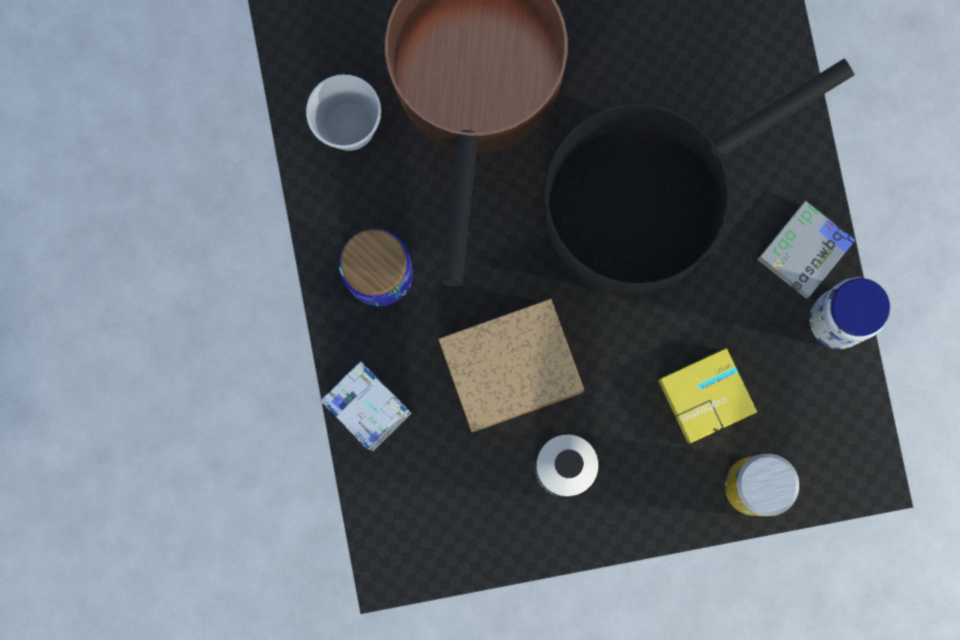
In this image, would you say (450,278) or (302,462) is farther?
(302,462)

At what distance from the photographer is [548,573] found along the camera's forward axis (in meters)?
2.11

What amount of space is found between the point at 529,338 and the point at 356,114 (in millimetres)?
333

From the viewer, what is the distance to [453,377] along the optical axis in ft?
6.82

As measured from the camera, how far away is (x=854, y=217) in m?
3.04

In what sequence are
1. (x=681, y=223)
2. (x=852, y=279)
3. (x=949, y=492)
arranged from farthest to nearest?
(x=949, y=492) > (x=681, y=223) > (x=852, y=279)

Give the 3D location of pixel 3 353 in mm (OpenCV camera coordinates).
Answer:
(-772, 54, 3043)

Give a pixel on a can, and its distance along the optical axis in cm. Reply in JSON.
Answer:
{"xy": [762, 485], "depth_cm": 199.3}

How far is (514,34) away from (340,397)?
47.4 cm

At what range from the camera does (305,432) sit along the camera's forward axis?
9.917 feet

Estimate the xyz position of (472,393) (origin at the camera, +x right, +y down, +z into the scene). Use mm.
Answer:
(-8, 81, 2075)

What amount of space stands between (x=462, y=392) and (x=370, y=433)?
117mm

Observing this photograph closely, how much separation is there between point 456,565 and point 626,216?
0.44 m

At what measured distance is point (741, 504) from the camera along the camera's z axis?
2019 mm

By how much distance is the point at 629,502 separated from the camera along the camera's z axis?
2.12 metres

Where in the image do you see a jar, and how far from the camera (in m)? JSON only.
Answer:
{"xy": [376, 267], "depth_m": 2.046}

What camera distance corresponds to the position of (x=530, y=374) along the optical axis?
2.08 meters

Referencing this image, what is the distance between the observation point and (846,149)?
305.4cm

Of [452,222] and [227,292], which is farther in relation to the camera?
[227,292]
